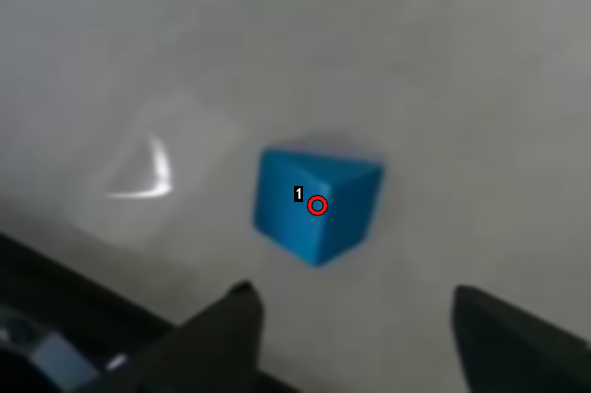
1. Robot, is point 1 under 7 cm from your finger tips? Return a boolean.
true
